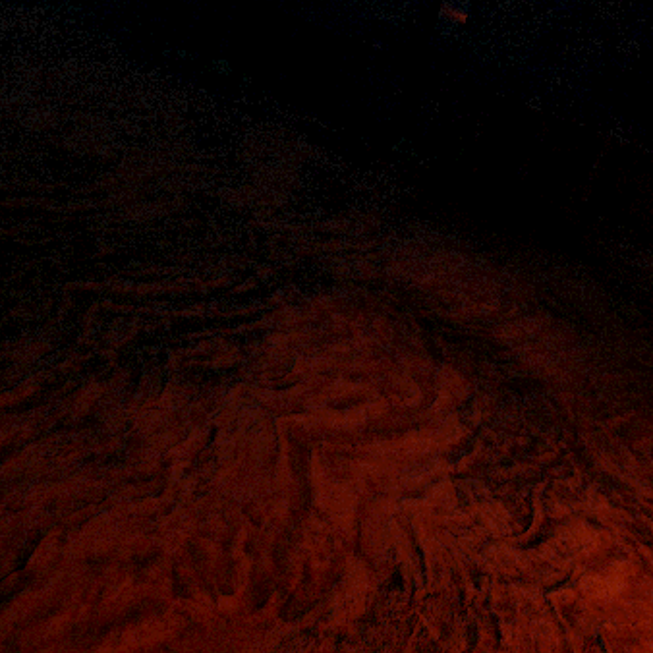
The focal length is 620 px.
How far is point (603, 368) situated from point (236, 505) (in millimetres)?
2691

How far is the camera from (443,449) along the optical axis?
3.17m

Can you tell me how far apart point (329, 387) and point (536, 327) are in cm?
182

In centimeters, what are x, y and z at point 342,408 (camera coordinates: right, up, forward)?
(12, -39, 324)

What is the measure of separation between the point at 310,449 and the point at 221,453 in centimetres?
38

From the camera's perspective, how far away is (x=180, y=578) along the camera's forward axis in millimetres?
2407

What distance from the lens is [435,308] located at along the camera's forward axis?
166 inches

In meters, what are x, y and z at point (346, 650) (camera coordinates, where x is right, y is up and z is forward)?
(0.10, -1.07, 2.30)

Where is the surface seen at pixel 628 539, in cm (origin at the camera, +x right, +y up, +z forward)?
(147, -102, 292)

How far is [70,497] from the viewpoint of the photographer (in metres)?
2.59

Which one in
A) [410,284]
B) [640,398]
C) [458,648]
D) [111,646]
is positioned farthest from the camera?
[410,284]

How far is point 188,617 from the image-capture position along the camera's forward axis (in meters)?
2.30

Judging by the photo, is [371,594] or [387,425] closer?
[371,594]

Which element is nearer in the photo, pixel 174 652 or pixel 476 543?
pixel 174 652

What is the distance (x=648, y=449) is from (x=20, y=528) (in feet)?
10.1

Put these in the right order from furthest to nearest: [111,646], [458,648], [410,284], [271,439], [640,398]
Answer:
[410,284] → [640,398] → [271,439] → [458,648] → [111,646]

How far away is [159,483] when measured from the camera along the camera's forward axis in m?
2.69

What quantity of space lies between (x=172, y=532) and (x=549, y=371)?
2470 mm

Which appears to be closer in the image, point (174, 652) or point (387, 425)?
point (174, 652)

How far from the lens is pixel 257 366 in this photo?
11.1 feet

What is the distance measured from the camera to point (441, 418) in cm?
336

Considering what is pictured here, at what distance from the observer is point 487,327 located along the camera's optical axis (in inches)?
164

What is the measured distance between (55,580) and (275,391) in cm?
122
